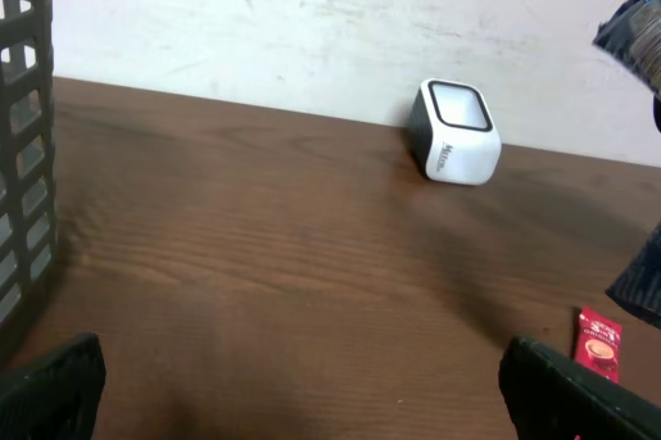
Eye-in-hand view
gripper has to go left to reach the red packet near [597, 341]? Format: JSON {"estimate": false}
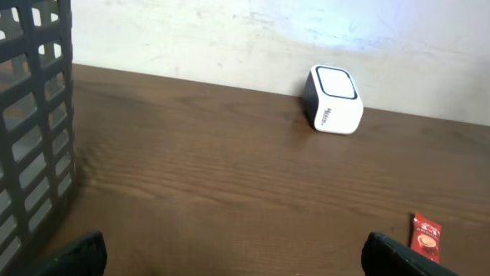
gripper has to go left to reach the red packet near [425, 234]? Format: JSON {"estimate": false}
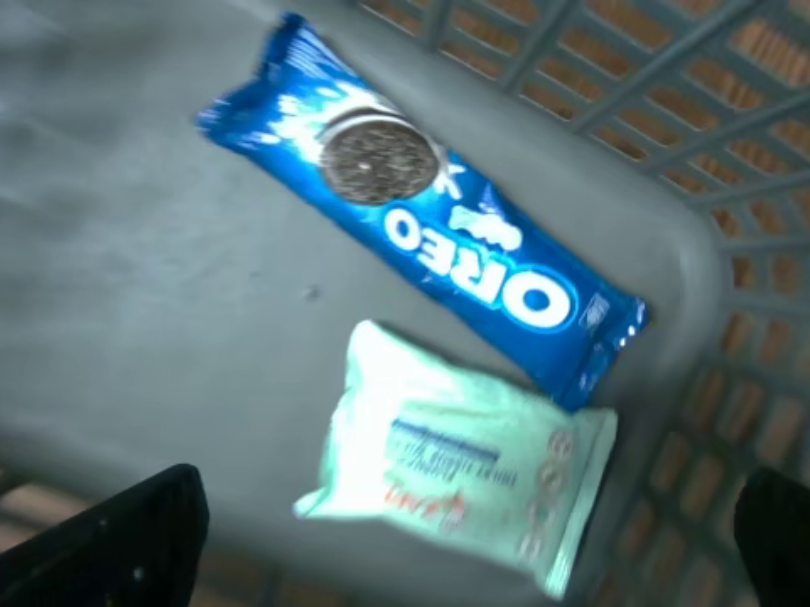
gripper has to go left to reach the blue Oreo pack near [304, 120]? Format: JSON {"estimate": true}
